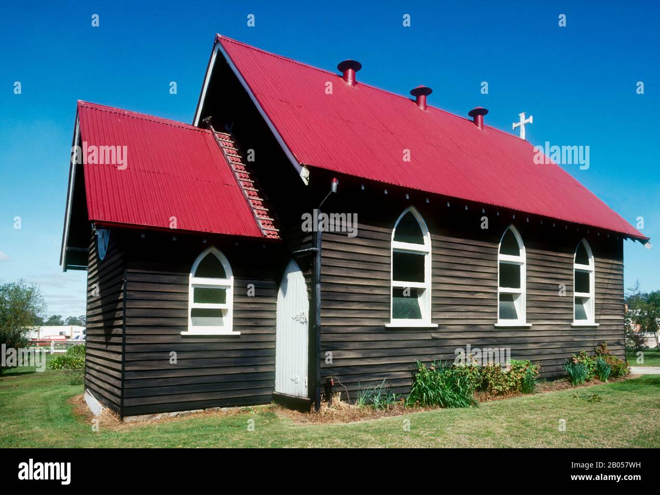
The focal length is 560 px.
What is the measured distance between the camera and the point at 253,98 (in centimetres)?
1314

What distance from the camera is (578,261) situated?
1774 centimetres

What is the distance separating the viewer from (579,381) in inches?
633

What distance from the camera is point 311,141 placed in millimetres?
12156

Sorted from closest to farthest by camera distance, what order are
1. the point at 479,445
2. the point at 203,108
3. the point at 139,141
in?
1. the point at 479,445
2. the point at 139,141
3. the point at 203,108

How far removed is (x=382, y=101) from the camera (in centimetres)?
1736

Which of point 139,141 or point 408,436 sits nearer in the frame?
point 408,436

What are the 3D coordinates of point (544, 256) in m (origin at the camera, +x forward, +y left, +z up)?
(16.18, -6.15, -0.24)

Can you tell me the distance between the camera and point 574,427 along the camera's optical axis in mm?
9942

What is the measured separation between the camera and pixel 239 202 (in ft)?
42.1

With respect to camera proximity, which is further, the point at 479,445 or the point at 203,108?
the point at 203,108

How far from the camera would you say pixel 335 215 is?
1169 centimetres

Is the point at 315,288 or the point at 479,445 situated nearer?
the point at 479,445

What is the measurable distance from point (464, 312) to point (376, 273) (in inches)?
117

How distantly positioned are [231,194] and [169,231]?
2404mm

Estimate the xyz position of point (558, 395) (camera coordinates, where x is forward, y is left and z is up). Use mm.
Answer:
(13959, -5649, -3661)

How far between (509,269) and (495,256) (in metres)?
1.15

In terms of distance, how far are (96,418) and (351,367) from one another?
5240mm

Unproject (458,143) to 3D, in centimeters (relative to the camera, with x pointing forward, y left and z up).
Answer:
(1757, -399, 324)

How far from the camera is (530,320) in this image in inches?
616

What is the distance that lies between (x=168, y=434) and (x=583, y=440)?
6.68 m

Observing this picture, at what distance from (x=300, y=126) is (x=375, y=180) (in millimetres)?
2268

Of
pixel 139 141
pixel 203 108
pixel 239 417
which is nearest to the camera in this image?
pixel 239 417
